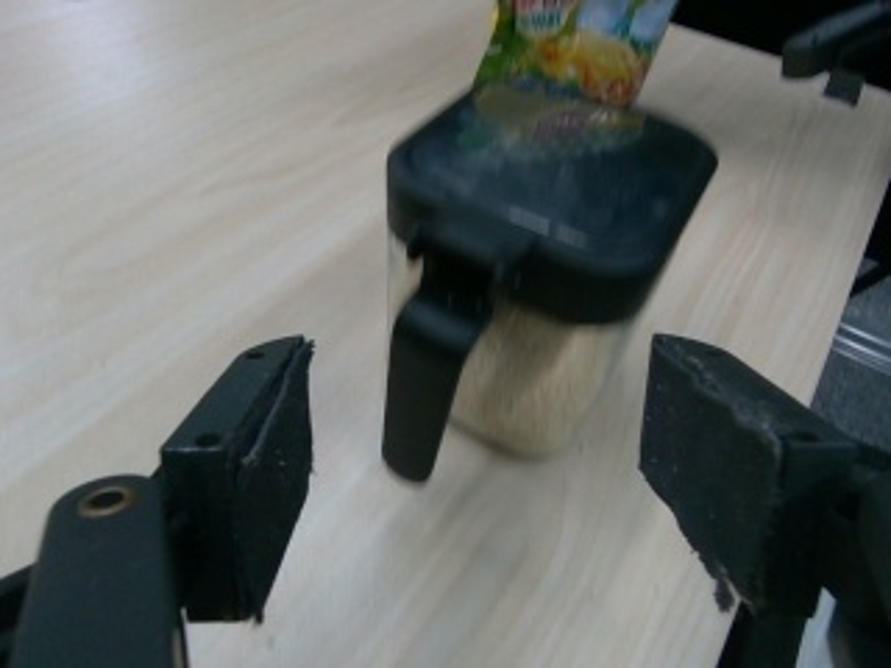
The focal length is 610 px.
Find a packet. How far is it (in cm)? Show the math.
Position in the image: (572, 48)
Opposite edges: (488, 52), (655, 52)
Size in the image = 655 − 488 = 167 px
Actual size ≈ 8.5 cm
Depth = focal length × actual size / size in the image = 610 × 8.5 / 167 = 31.0 cm
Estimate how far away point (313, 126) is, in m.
0.33
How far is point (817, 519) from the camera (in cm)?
7.0
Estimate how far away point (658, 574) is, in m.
0.18
